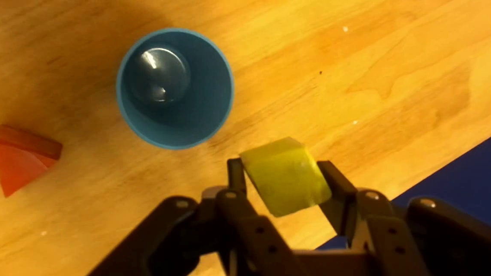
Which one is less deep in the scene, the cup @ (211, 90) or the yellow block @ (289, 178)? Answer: The yellow block.
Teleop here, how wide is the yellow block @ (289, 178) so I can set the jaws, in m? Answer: 0.031 meters.
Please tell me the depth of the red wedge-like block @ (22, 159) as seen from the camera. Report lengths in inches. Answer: 8.9 inches.
